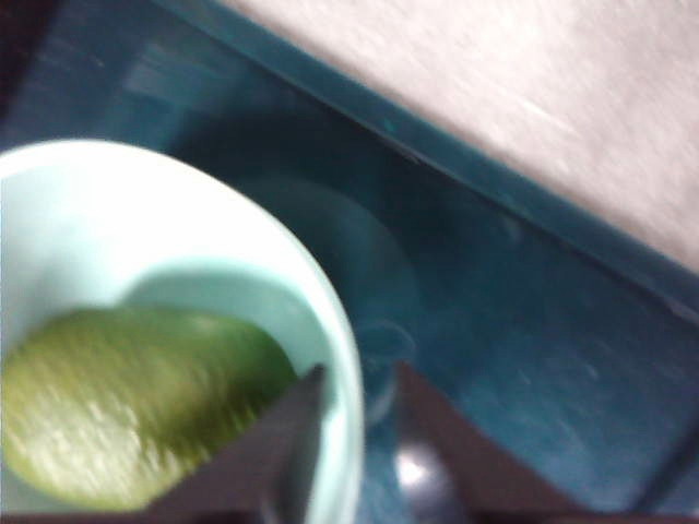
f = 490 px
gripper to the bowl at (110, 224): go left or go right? left
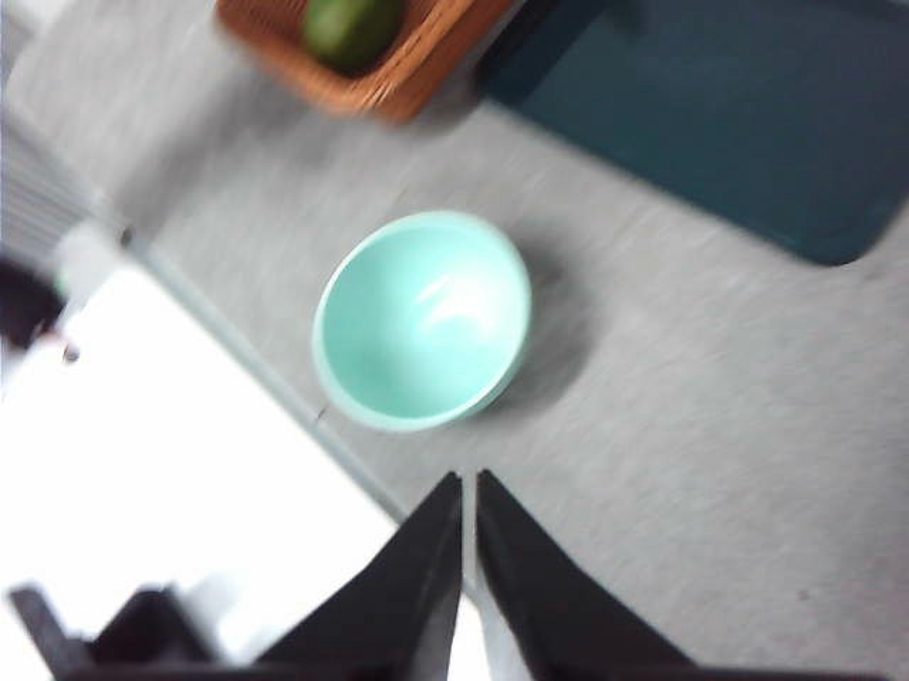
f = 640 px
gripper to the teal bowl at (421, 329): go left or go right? left
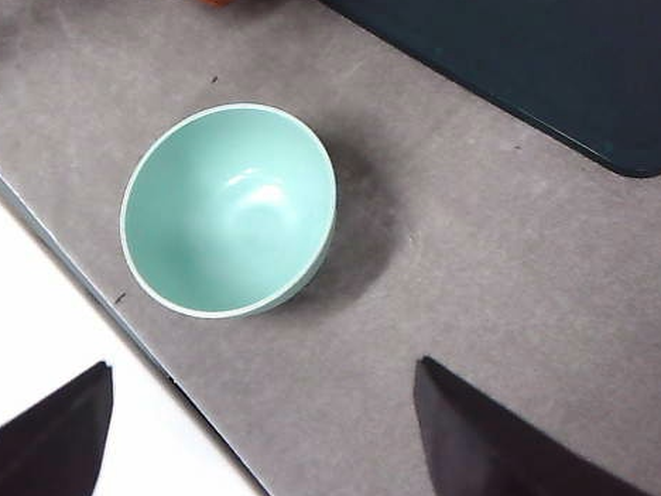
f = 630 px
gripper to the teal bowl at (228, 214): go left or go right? left
